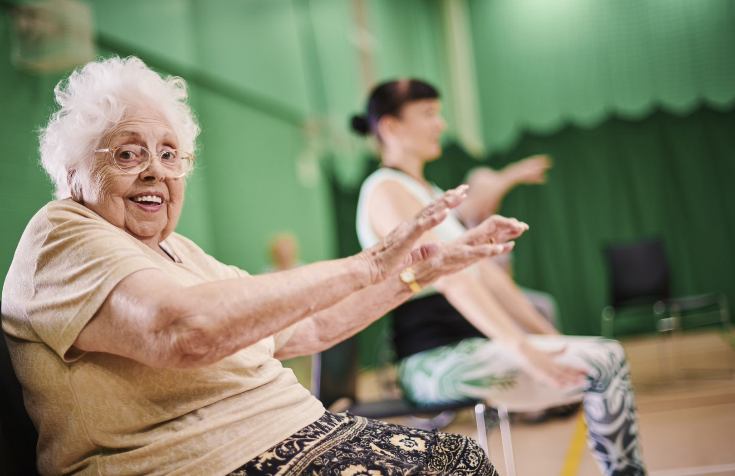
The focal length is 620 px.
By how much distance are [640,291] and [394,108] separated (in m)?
3.56

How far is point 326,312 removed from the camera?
58.3 inches

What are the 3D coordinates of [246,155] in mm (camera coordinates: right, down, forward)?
(-1098, -749, 5591)

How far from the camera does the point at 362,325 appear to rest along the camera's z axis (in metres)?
1.49

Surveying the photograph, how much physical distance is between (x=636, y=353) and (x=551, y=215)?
1.80 meters

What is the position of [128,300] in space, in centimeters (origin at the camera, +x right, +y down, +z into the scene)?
(-35, 9, 90)

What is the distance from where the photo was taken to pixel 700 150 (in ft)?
21.0

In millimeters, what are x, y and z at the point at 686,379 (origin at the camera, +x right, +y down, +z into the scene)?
(2160, 957, 4206)

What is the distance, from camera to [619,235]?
6.66 m

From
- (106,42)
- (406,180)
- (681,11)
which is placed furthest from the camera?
(681,11)

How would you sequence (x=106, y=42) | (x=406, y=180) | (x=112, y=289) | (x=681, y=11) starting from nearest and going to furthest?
(x=112, y=289) < (x=406, y=180) < (x=106, y=42) < (x=681, y=11)

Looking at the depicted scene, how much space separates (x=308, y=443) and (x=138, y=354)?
34 centimetres

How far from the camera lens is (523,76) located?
6086mm

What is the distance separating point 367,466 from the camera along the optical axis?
1.03 metres

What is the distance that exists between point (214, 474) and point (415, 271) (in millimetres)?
670

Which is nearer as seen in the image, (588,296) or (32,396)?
(32,396)

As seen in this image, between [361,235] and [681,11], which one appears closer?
[361,235]

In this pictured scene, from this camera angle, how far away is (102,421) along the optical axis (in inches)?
38.3

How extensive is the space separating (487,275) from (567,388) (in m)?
0.62

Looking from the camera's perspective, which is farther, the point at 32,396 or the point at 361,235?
the point at 361,235

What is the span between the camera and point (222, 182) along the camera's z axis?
5271mm

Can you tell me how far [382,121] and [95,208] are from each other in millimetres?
1211

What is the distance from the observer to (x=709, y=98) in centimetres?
577
